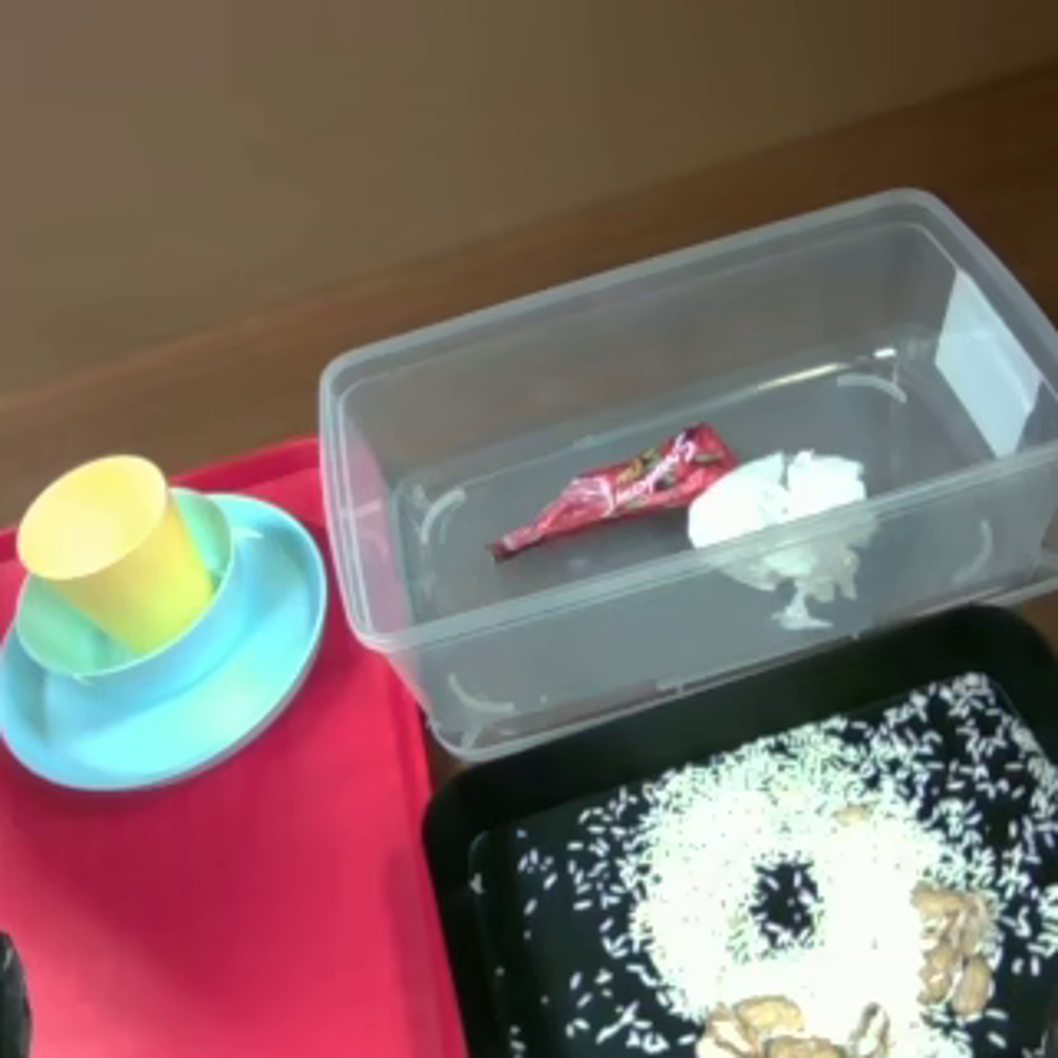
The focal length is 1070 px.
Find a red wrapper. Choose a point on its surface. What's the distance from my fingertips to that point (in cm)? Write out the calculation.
Where the fingertips would meet: at (535, 984), depth ≈ 9.5 cm
Red wrapper: at (660, 479), depth ≈ 55.2 cm
Ahead = object depth − fingertip depth = 55.2 − 9.5 = 45.7 cm
Right of the fingertips ≈ 6.4 cm
Down from the fingertips ≈ -9.2 cm
Total distance = √(ahead² + right² + down²) = √(45.7² + 6.4² + (-9.2)²) = 47.1 cm
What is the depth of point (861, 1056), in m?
0.39
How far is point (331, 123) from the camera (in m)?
0.65
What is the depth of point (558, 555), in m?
0.55
